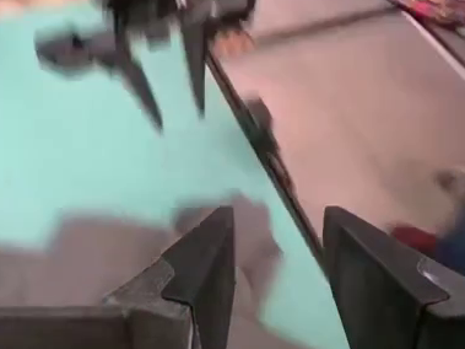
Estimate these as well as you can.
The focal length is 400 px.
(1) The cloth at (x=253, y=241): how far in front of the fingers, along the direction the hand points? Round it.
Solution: 33cm along the approach axis.
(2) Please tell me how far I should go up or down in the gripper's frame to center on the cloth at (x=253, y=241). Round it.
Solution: It's 21cm down in the gripper's frame.
